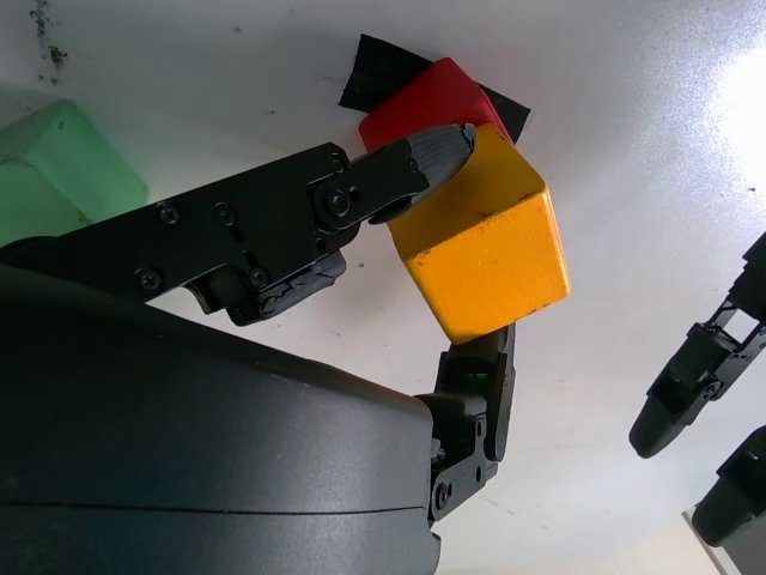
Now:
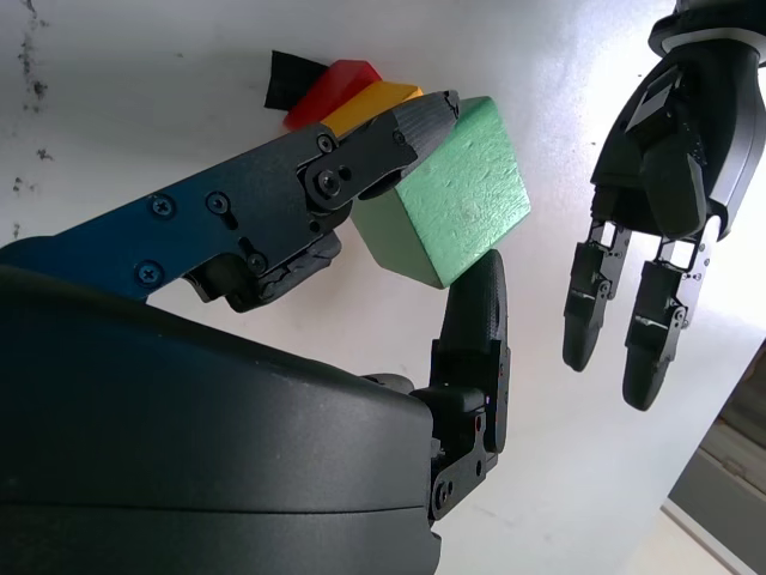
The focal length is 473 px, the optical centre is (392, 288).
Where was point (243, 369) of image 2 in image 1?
on the gripper
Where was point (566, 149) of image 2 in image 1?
[711, 191]
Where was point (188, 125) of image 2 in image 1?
[240, 117]
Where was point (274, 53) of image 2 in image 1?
[363, 38]
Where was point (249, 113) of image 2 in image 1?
[319, 110]
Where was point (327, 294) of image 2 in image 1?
[375, 311]
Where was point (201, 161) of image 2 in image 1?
[251, 160]
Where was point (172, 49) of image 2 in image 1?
[230, 21]
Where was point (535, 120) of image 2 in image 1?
[685, 154]
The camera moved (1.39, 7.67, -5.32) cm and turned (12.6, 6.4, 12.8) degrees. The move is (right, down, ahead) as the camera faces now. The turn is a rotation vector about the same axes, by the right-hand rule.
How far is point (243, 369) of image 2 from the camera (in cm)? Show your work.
Match in image 1: it moves with the camera, so can't triangulate
Estimated depth ≈ 6.2 cm
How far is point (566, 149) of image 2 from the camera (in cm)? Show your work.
Match in image 1: (711, 191)
Lens distortion: small
With the camera's turn undone = (711, 191) rotated by (-12.6, -6.4, -12.8) degrees = (616, 242)
Shift in y = 242 - 149 = 93 px
Pixels from centre = 242 - 288 = -46 px
Depth = (focal length · move down - pixels from centre · move ahead) / shift = (473 · 7.67 - (-46) · (-5.32)) / 93 = (3627.91 - 244.72) / 93 = 3383.19 / 93 = 36.4 cm
